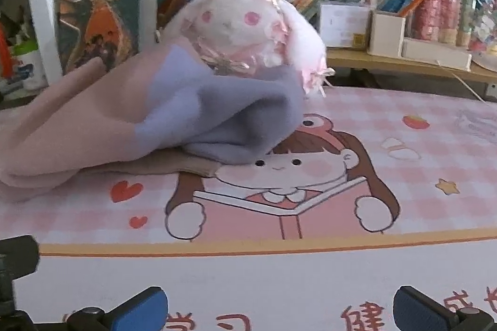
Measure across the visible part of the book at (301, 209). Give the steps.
Actual span ~ 12.9 cm
Edges: (205, 219), (354, 205)
Span in pixels = sqrt((354 - 205)**2 + (219 - 205)**2) = 150 px
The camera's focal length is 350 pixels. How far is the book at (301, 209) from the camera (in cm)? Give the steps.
Distance from the camera = focal length * actual span / span in pixels = 350 * 12.9 / 150 = 30.1 cm
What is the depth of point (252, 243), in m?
0.27
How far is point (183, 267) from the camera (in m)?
0.25
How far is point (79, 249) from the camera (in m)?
0.26
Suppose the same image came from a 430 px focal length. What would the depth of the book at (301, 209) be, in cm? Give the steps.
Distance from the camera = focal length * actual span / span in pixels = 430 * 12.9 / 150 = 37.0 cm
